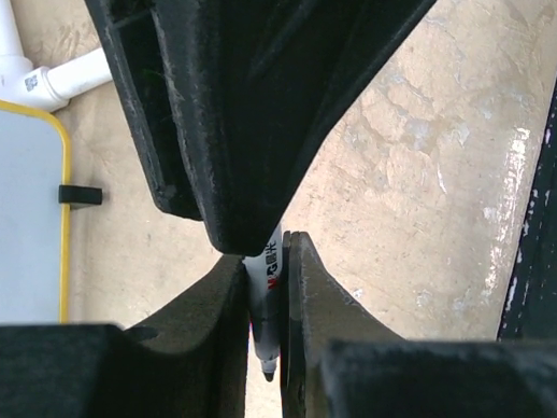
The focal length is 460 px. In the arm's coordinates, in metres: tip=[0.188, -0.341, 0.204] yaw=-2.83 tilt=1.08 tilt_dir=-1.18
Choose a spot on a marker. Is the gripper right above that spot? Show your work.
Marker: pixel (263, 337)
Going straight down, the gripper lands at: (275, 239)
Error right in the picture: about 0.001 m
Error up in the picture: about -0.028 m
Picture right, in the arm's axes = (cos(yaw), sin(yaw)) = (cos(-2.83), sin(-2.83)) = (-0.952, -0.307)
Picture up, in the arm's axes = (-sin(yaw), cos(yaw)) = (0.307, -0.952)
Move = error right * picture right + error up * picture up = 0.001 * (-0.952, -0.307) + (-0.028) * (0.307, -0.952) = (-0.010, 0.026) m
New position = tip + move = (0.188, -0.341) + (-0.010, 0.026) = (0.178, -0.315) m
Length of the move = sqrt((-0.010)^2 + 0.026^2) = 0.028 m
Lined up (within 0.02 m)? 0.028 >= 0.02, so no
